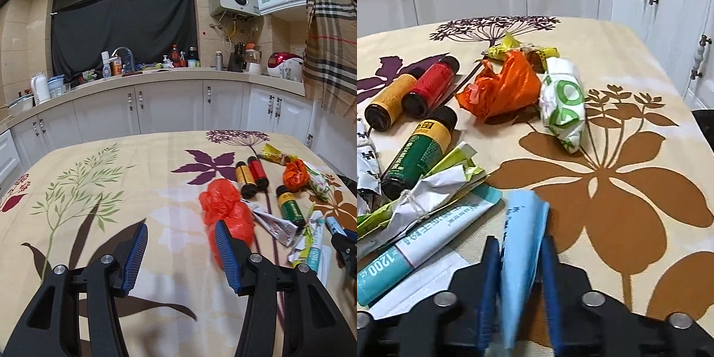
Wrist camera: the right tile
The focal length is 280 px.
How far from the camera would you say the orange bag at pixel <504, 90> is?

17 cm.

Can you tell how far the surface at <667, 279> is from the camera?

12 cm.

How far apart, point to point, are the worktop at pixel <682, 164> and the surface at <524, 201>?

10 cm.

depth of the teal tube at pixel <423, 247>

12 cm.

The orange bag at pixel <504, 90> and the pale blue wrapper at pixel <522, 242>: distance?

10 cm.

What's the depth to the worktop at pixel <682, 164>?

16 cm.

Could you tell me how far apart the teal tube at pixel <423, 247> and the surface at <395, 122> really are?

12 cm.

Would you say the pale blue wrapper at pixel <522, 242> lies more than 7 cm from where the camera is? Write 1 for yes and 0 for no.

1

